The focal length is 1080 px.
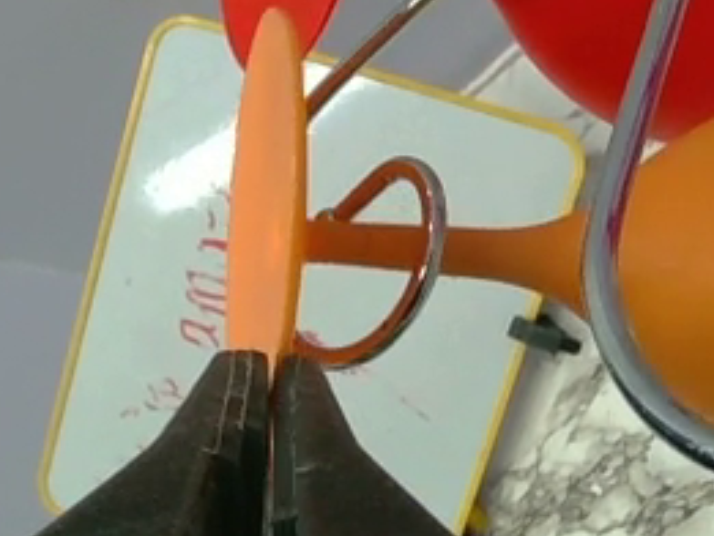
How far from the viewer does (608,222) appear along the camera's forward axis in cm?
12.1

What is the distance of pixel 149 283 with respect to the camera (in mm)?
691

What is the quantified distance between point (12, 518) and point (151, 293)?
14.37 inches

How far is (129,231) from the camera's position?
0.689 m

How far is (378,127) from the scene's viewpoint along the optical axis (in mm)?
646

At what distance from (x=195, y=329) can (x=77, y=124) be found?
229 millimetres

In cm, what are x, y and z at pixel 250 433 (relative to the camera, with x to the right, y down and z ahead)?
(-1.1, 1.7, 11.1)

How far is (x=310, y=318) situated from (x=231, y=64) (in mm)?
165

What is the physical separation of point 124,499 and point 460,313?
563mm

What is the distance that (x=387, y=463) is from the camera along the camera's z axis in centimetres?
67.2

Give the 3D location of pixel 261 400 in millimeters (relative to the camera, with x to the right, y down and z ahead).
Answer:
(-11, 15, 124)

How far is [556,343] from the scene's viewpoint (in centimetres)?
62.9

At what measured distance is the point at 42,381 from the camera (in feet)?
3.295

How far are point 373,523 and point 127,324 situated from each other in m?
0.630

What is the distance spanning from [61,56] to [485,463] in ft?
1.306

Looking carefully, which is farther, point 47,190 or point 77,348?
point 47,190

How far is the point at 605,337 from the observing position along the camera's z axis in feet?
0.359

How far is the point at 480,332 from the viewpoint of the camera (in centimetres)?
64.9

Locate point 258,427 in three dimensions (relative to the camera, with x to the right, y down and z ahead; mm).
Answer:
(-11, 17, 114)
